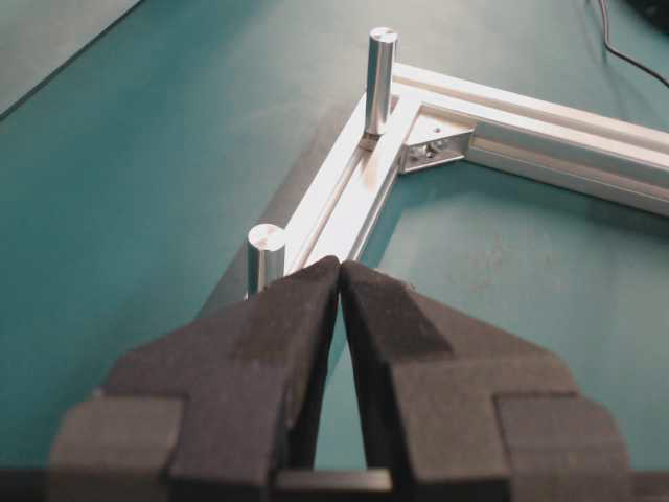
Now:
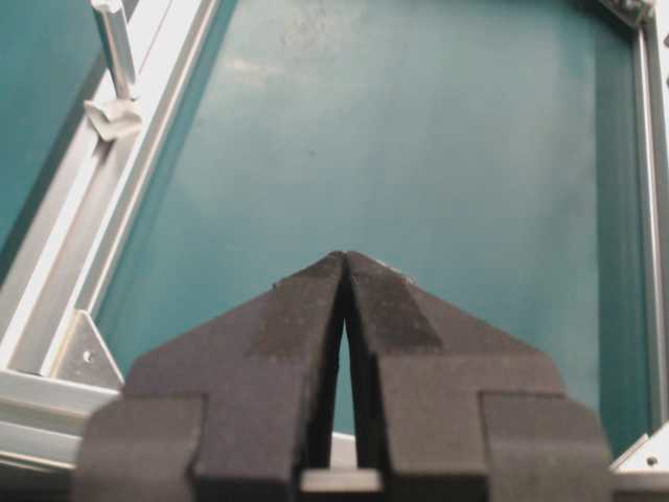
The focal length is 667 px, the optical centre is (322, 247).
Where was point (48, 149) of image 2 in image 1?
hidden
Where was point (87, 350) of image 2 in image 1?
out of view
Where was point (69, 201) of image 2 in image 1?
hidden
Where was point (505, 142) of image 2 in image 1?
out of view
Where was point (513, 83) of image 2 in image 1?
out of view
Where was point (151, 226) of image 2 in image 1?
out of view
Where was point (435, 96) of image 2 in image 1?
[649, 377]
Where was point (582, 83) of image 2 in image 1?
out of view
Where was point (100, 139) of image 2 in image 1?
hidden
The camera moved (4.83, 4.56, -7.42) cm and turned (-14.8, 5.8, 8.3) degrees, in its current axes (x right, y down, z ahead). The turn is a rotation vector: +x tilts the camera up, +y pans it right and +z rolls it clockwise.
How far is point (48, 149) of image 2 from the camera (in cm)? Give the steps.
Match in image 1: hidden, so can't triangulate
Depth by eye ≈ 34.3 cm
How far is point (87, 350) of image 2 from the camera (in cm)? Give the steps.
Match in image 1: out of view, so can't triangulate
Depth by eye ≈ 26.4 cm
